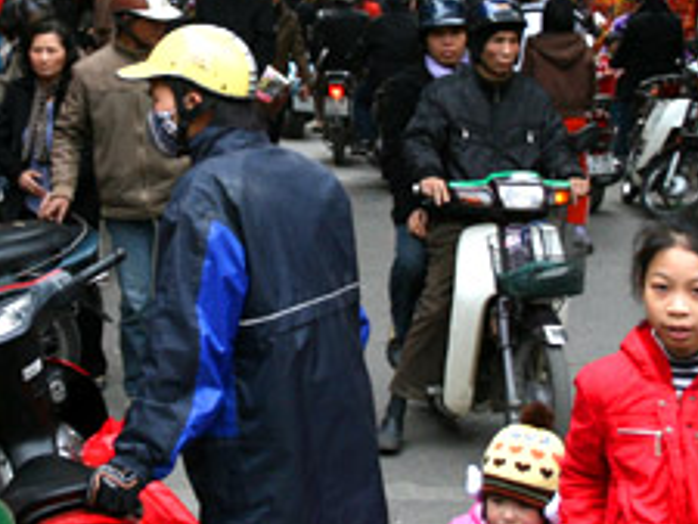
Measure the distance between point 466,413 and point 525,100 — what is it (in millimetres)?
1193

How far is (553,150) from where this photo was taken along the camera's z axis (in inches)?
279

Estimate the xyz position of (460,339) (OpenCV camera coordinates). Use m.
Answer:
(0.40, 0.28, 6.95)

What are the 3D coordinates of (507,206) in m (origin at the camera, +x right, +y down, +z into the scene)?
(0.56, -0.20, 6.85)

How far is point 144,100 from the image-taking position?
753 centimetres

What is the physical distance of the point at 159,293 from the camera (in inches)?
157

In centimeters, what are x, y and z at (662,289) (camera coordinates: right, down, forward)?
(63, 6, 390)

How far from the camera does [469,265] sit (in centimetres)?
693

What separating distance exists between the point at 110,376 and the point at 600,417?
16.4ft

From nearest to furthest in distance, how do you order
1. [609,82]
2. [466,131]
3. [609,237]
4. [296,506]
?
[296,506]
[466,131]
[609,237]
[609,82]

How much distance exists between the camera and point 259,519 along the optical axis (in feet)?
13.2

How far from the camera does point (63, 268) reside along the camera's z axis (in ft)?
20.2

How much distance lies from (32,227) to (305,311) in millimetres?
2696

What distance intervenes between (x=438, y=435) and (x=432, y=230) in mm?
849

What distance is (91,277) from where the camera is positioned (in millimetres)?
5483

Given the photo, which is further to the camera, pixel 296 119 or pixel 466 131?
pixel 296 119

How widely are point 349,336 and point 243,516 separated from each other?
45 cm

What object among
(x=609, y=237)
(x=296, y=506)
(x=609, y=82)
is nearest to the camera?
(x=296, y=506)

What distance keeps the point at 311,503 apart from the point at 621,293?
6.99 m

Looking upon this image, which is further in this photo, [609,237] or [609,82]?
[609,82]

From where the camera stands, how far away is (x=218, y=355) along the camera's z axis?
3.93 meters

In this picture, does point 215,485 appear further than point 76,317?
No

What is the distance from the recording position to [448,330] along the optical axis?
7206 millimetres
